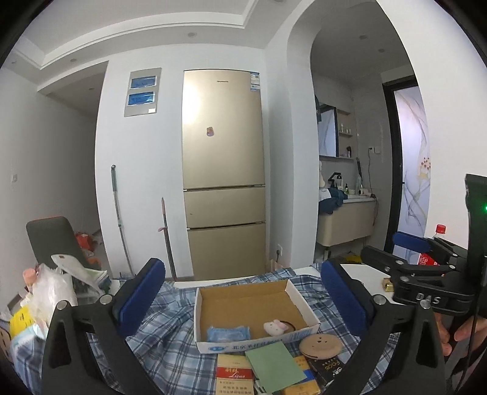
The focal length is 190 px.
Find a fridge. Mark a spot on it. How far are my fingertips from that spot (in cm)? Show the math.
Where the fingertips would meet: at (243, 253), depth ≈ 13.1 cm
Fridge: at (224, 185), depth ≈ 115.7 cm
Forward = object depth − fingertip depth = 115.7 − 13.1 = 102.6 cm
Right of the fingertips ≈ -11.9 cm
Down from the fingertips ≈ -15.4 cm
Distance = √(forward² + right² + down²) = √(102.6² + (-11.9)² + (-15.4)²) = 104.4 cm
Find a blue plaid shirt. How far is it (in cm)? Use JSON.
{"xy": [163, 345], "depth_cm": 26.2}
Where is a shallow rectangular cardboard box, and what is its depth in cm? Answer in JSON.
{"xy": [247, 305], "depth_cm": 41.6}
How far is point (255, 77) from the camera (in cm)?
107.8
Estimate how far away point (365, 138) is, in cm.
181.0
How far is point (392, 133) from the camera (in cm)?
142.9
